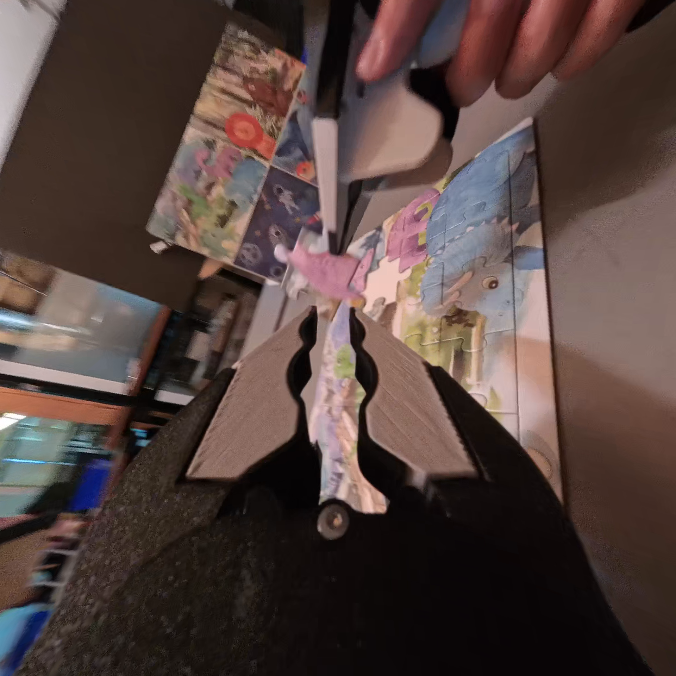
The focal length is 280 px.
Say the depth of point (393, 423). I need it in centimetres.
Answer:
Approximately 7.5 centimetres
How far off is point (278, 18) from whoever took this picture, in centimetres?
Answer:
Approximately 127.0 centimetres
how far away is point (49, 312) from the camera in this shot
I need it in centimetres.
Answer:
Approximately 303.8 centimetres
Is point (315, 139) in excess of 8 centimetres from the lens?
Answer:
Yes
